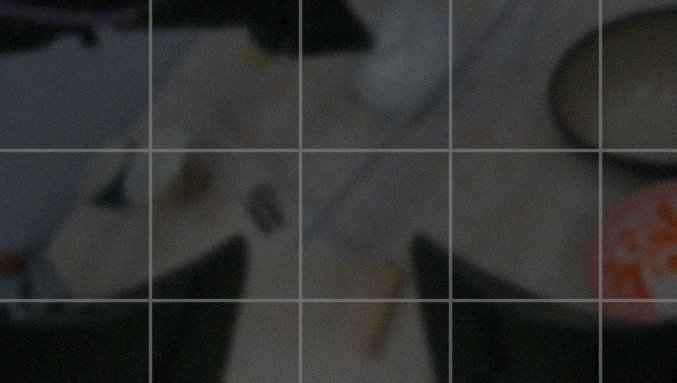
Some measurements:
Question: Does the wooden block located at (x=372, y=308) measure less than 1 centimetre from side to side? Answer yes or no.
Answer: No

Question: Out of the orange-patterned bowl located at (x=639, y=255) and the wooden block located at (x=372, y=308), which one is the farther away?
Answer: The wooden block

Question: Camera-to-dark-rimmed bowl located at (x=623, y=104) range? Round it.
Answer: ~27 centimetres

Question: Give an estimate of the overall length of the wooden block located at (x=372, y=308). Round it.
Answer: ~8 centimetres

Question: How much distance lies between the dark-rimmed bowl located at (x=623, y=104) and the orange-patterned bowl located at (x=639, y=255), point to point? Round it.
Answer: ~13 centimetres

